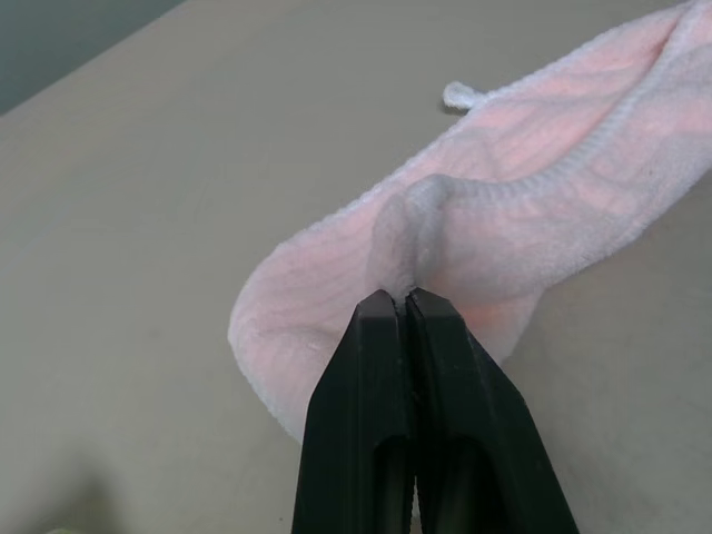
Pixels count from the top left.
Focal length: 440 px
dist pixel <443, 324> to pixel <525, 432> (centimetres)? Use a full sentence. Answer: Pixel <443, 324> and pixel <525, 432> are 2.1 cm apart.
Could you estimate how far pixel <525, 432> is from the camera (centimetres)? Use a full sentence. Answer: The camera is separated from pixel <525, 432> by 6.1 cm.
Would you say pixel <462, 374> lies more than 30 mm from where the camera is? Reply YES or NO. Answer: YES
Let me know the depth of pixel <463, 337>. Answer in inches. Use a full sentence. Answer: The range from the camera to pixel <463, 337> is 2.8 in.
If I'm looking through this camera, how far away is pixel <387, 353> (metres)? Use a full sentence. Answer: Pixel <387, 353> lies at roughly 0.069 m from the camera.
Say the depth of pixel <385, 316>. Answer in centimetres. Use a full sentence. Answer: From the lens, pixel <385, 316> is about 7.8 cm away.
